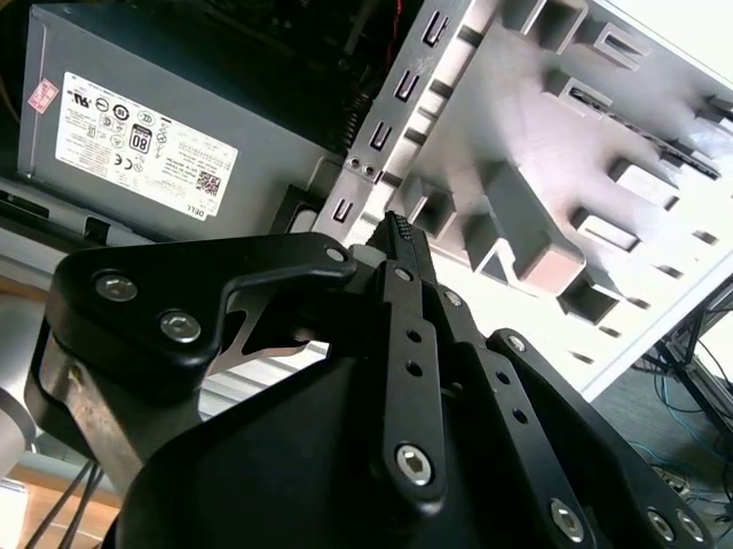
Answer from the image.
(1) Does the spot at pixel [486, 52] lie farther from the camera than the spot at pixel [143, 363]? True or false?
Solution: true
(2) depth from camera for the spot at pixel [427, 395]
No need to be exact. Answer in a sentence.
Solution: Along the camera's viewing axis, the spot at pixel [427, 395] is 8 cm out.
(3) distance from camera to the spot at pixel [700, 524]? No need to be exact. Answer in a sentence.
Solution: In this image, the depth of the spot at pixel [700, 524] is roughly 8 cm.
